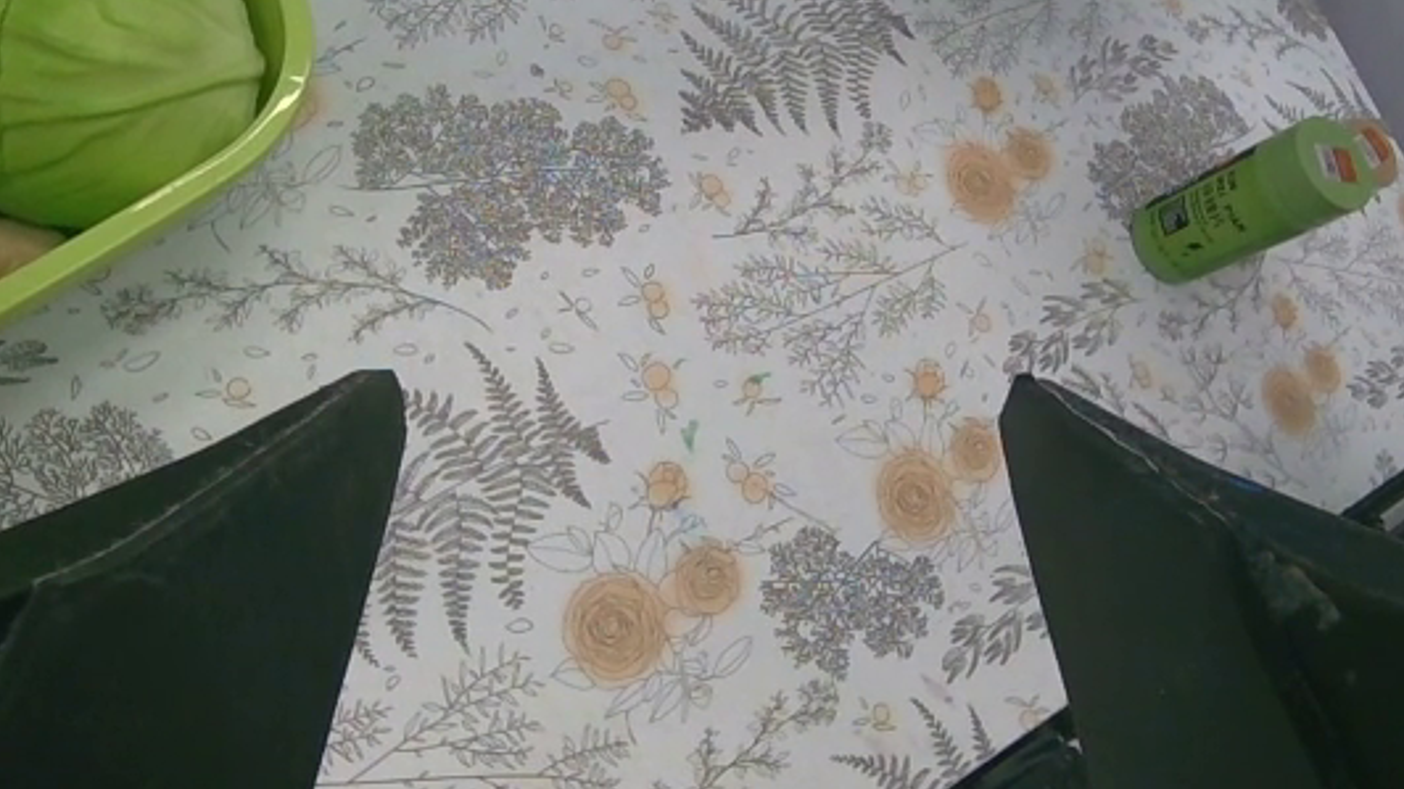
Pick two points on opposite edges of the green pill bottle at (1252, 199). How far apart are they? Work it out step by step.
Real span ≈ 4.6 cm
Edges: (1232, 159), (1275, 244)
Apparent span = sqrt((1275 - 1232)^2 + (244 - 159)^2) = 95 px
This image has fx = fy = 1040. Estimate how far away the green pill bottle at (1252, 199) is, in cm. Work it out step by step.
Depth = focal length * real span / apparent span = 1040 * 4.6 / 95 = 50.4 cm
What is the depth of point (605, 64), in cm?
46.4
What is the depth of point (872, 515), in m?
0.44
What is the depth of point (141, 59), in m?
0.29
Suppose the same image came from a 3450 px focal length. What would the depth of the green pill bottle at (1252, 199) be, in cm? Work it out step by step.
Depth = focal length * real span / apparent span = 3450 * 4.6 / 95 = 167.1 cm
